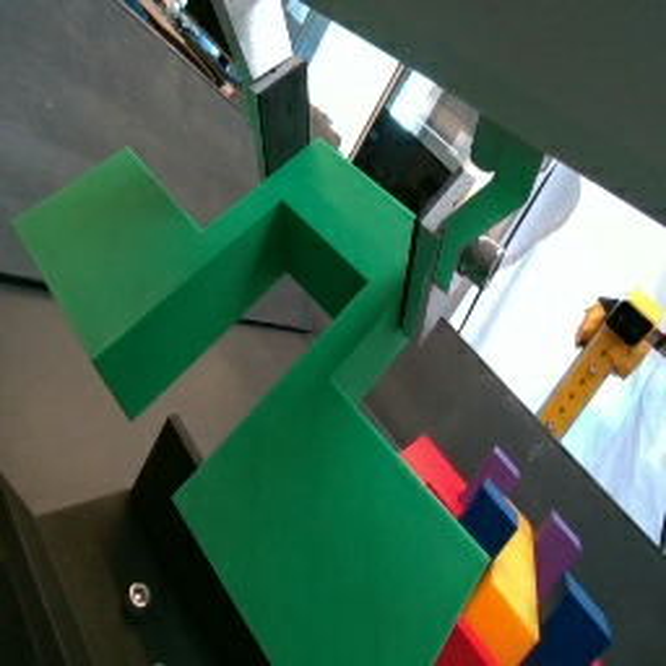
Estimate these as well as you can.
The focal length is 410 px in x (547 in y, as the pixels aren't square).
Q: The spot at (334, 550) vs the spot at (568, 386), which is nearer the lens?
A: the spot at (334, 550)
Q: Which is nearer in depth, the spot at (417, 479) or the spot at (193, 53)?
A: the spot at (417, 479)
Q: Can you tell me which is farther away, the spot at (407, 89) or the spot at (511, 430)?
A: the spot at (407, 89)
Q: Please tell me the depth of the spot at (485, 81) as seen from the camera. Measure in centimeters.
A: 6.6 centimeters
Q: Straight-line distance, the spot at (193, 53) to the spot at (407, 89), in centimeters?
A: 153.2 centimeters
